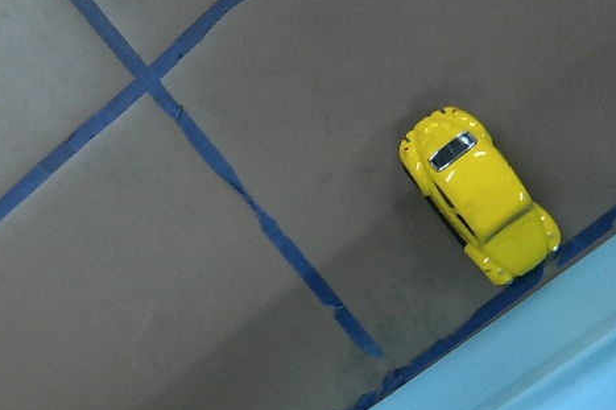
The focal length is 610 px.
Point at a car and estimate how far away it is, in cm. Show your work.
Pixel: (450, 157)
Endpoints: (422, 119), (533, 268)
Apparent size = √((533 - 422)² + (268 - 119)²) = 186 px
Physical size ≈ 10.5 cm
Depth = focal length × physical size / apparent size = 610 × 10.5 / 186 = 34.4 cm
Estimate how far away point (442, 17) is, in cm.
34.3
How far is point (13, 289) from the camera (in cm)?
38.8
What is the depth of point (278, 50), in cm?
35.2
